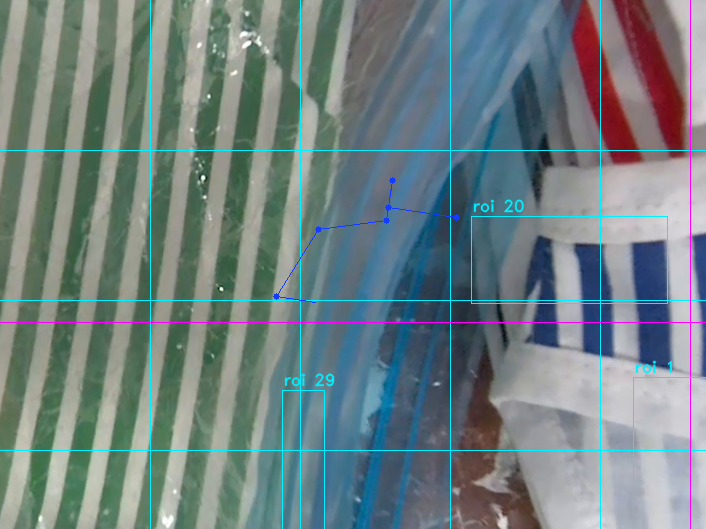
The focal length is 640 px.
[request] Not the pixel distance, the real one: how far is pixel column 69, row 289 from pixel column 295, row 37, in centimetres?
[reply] About 8.2 cm
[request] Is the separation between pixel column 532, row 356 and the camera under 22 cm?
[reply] Yes
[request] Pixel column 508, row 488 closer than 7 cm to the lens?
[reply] No
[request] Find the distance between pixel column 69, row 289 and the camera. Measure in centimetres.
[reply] About 14.8 cm
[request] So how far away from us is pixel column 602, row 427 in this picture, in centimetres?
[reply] About 15.1 cm
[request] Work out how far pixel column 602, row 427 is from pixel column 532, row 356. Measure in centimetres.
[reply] About 1.7 cm
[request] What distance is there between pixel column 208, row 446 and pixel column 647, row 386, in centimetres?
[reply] About 9.1 cm
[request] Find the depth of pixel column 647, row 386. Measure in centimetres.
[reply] About 14.6 cm
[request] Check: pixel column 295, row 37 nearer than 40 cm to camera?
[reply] Yes
